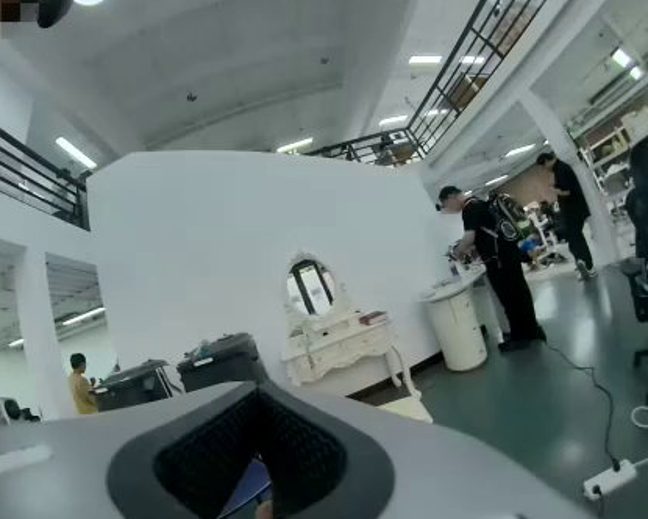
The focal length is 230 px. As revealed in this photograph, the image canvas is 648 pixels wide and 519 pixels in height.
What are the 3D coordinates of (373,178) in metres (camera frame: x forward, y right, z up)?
(2.667, 0.578, 0.895)

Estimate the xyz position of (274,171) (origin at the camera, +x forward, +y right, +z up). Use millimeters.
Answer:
(2460, -512, 967)

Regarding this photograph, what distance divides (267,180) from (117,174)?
6.400 feet

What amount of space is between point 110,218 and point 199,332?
1790mm

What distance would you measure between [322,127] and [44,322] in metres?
7.561

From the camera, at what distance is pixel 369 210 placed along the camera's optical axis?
2.576 meters

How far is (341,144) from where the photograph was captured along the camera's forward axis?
4467 millimetres

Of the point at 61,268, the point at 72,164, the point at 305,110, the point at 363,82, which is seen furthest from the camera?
the point at 305,110

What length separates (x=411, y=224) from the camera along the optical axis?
264.5cm

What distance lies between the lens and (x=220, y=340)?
5.263ft

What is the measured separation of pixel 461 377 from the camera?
1.932m

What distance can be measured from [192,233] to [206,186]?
0.552m

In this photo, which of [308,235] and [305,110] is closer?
[308,235]

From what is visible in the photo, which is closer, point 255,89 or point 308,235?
point 308,235

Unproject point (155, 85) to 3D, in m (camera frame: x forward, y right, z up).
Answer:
(3.314, -3.082, 3.581)

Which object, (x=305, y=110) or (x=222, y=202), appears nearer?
(x=222, y=202)

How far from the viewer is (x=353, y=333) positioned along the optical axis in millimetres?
1894

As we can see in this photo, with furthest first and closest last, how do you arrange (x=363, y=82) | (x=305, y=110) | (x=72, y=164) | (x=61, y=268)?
(x=305, y=110)
(x=363, y=82)
(x=72, y=164)
(x=61, y=268)

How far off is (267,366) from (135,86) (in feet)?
17.931

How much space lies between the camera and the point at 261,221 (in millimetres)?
2336

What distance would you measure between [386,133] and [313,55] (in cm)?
231.8

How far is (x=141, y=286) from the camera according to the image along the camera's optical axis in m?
1.987

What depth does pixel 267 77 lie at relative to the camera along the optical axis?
14.646 feet
